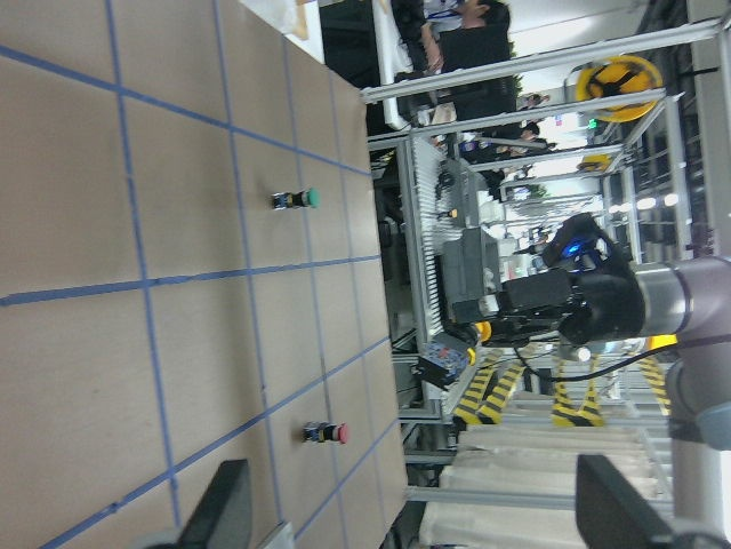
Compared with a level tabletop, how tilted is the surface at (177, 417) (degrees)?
0
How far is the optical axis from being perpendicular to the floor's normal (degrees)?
20
